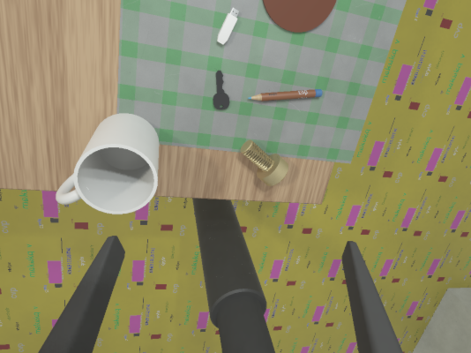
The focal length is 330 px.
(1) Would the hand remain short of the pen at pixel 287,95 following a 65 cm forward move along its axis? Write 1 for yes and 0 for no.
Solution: 0
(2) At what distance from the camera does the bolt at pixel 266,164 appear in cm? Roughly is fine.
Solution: The depth is 40 cm.
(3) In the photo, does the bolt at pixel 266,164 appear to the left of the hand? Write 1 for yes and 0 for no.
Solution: 0
